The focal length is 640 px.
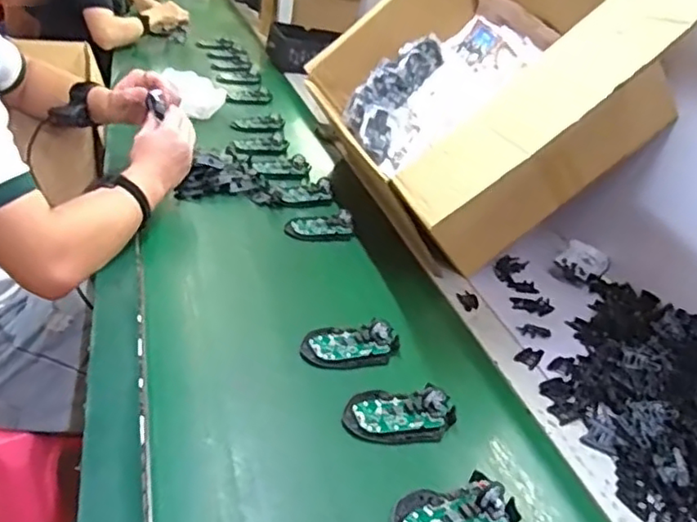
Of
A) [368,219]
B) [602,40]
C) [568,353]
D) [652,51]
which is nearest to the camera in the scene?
[652,51]

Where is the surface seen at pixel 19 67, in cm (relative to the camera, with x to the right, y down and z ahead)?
(-52.1, -29.9, 102.0)

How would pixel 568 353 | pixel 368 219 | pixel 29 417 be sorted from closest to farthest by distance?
pixel 568 353
pixel 29 417
pixel 368 219

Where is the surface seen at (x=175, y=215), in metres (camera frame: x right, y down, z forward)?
(-0.260, -0.063, 0.953)

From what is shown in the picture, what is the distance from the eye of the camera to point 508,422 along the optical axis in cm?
65.3

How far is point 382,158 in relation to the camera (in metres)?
1.12

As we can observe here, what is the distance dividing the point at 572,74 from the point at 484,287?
0.31 m

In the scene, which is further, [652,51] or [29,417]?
[29,417]

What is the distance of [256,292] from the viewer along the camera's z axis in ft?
2.62

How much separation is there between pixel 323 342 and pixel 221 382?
0.13 metres

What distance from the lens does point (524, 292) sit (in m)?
0.91

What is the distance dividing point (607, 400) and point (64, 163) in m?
0.95

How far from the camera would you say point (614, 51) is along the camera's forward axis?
0.68 metres

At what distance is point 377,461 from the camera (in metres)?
0.57

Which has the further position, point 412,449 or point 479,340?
point 479,340

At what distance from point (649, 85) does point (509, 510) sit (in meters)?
0.56

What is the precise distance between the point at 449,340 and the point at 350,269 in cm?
18.9

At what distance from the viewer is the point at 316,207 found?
3.399 ft

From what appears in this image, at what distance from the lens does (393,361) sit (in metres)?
0.72

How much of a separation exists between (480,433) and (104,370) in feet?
1.26

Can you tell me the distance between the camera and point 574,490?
22.93 inches

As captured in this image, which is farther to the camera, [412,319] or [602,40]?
[412,319]

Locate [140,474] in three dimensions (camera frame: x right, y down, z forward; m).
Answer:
(-0.178, 0.185, 0.525)
